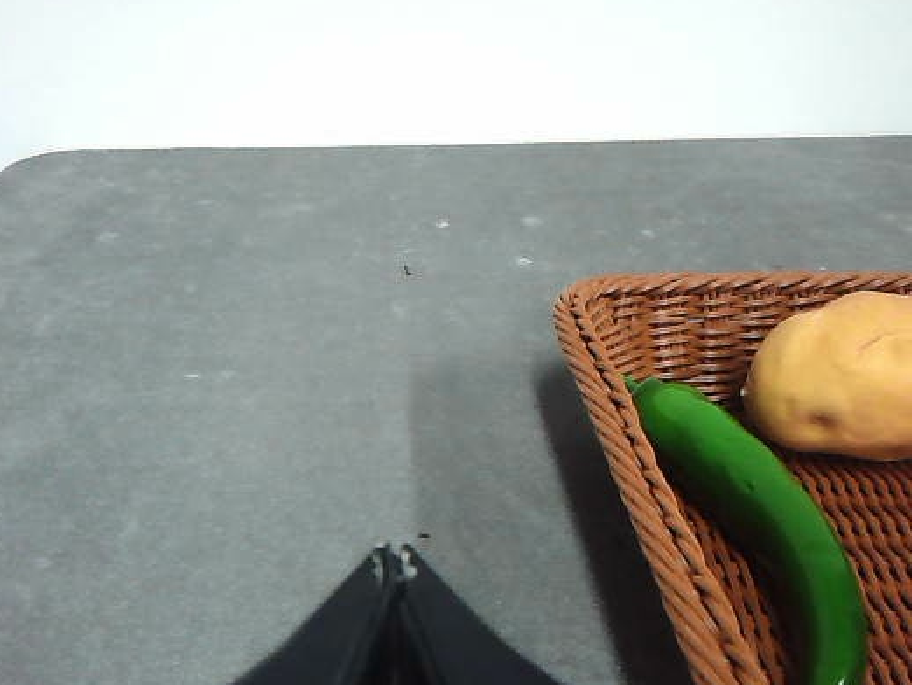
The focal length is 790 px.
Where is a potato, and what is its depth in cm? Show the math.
Location: (849, 374)
Opposite edges: (840, 296), (840, 454)
Size in pixels = 454 - 296 = 158 px
Real size ≈ 6.2 cm
Distance from the camera = focal length × real size / size in pixels = 790 × 6.2 / 158 = 31.0 cm
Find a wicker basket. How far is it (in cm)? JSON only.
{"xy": [660, 498], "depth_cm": 23.6}
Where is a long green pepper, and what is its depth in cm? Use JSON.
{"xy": [755, 515], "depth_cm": 26.2}
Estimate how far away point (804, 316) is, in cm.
31.5
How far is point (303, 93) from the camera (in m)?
0.680
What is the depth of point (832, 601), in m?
0.232
